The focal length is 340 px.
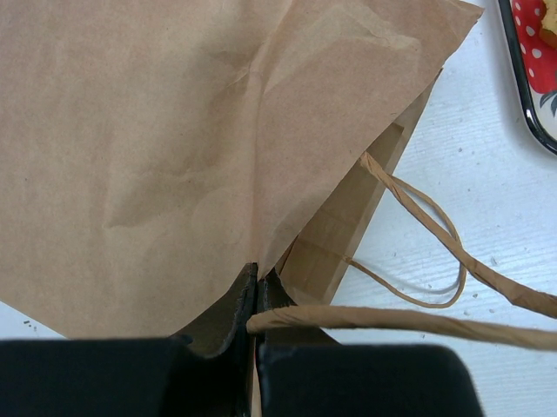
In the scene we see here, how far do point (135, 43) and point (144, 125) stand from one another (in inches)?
2.52

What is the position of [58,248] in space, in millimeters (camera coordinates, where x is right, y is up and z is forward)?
(-189, -31, 281)

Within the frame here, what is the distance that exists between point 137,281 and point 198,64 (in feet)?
0.579

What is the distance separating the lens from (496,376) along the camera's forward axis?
25.5 centimetres

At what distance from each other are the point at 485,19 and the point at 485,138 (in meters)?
0.087

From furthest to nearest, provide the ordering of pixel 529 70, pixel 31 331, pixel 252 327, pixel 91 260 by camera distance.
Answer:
pixel 31 331
pixel 91 260
pixel 529 70
pixel 252 327

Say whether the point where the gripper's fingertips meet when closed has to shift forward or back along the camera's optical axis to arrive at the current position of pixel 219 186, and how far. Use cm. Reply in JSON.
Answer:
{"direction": "forward", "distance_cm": 11.8}

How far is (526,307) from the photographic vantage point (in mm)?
249

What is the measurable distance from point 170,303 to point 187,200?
0.276 ft

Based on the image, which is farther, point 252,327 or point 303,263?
point 303,263

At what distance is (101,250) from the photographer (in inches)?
10.82

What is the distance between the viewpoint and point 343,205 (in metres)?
0.272

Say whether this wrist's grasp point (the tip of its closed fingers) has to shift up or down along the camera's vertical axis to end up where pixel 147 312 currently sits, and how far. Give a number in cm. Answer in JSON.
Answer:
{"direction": "down", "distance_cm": 5.7}

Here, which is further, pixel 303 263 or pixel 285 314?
pixel 303 263

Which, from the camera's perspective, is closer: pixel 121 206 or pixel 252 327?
pixel 252 327

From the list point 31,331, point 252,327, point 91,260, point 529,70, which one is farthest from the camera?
point 31,331

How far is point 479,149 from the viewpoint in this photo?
252 mm

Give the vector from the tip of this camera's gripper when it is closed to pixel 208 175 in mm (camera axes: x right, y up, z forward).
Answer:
(-51, 53, 119)

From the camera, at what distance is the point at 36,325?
33.1cm

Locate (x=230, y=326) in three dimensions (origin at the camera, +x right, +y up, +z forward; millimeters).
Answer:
(-13, -28, 81)

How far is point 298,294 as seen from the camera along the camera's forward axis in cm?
28.1

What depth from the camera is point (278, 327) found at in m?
0.080

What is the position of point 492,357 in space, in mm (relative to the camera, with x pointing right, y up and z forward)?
(158, -111, 255)

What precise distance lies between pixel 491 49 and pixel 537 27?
0.030m

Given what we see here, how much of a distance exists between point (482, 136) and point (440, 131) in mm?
30

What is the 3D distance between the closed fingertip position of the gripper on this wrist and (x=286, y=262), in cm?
13.5

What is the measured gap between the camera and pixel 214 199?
0.267 meters
